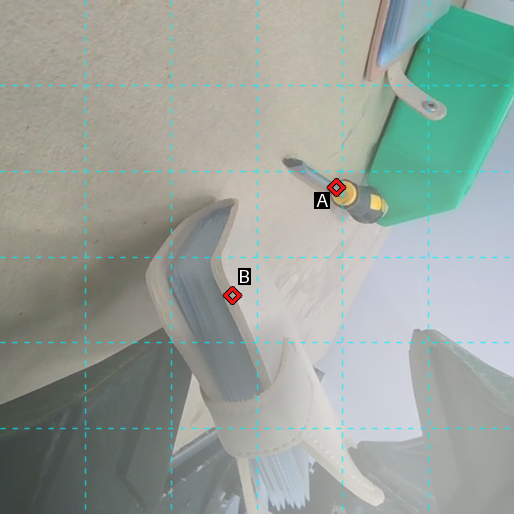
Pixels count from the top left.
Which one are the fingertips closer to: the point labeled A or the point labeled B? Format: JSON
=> {"result": "point labeled B"}
